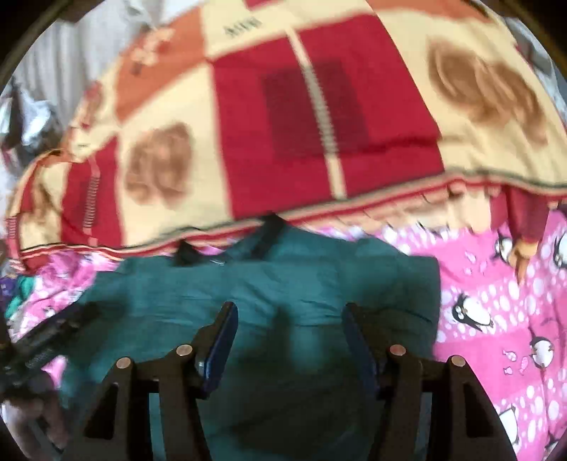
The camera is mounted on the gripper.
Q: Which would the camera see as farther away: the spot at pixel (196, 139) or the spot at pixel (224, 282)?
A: the spot at pixel (196, 139)
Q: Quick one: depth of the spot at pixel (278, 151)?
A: around 9.7 inches
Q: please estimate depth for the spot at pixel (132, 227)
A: around 13.7 inches
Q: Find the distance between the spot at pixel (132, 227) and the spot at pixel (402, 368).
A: around 17.8 inches
